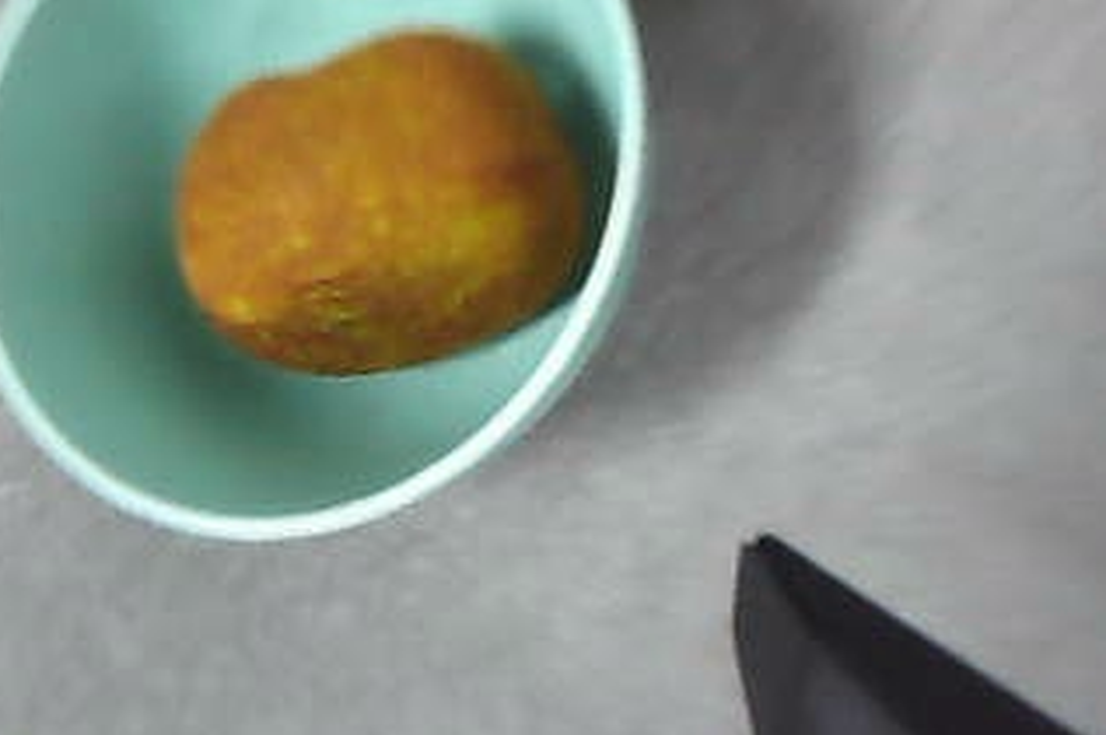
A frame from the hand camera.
Edge to edge, the brown fruit at [376, 201] spans 7 cm.
Along the camera's viewing axis, the brown fruit at [376, 201] is 25 cm out.
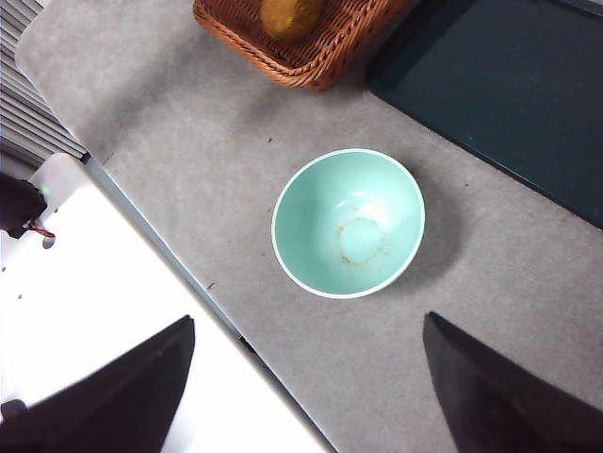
Edge to edge, the green bowl at [349, 219] spans 11 cm.
Along the camera's viewing axis, the green bowl at [349, 219] is 38 cm out.
